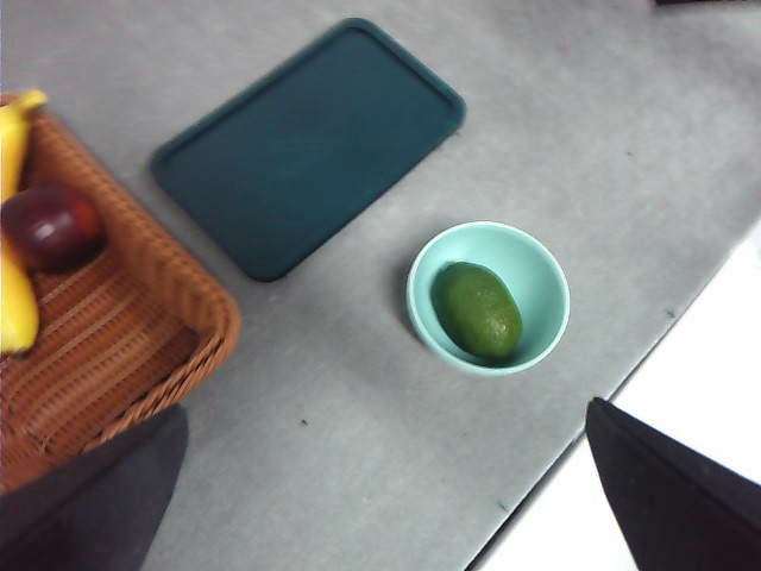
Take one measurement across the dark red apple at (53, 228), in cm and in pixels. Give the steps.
Real span ~ 6.5 cm
Opposite edges: (32, 186), (73, 268)
Span in the image = sqrt((73 - 32)**2 + (268 - 186)**2) = 92 px
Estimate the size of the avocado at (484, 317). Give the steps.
Real span ~ 8.2 cm
Opposite edges: (439, 272), (514, 347)
Span in the image = sqrt((514 - 439)**2 + (347 - 272)**2) = 106 px
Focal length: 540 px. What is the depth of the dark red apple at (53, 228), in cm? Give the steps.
Distance from the camera = focal length * real span / span in the image = 540 * 6.5 / 92 = 38.2 cm
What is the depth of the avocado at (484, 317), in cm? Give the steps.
Distance from the camera = focal length * real span / span in the image = 540 * 8.2 / 106 = 41.8 cm
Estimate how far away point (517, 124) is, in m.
0.530
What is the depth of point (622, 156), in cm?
52.4
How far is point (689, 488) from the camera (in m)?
0.085
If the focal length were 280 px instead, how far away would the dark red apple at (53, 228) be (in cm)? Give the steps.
Distance from the camera = focal length * real span / span in the image = 280 * 6.5 / 92 = 19.8 cm
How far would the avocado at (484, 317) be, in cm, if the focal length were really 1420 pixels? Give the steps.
Distance from the camera = focal length * real span / span in the image = 1420 * 8.2 / 106 = 109.8 cm
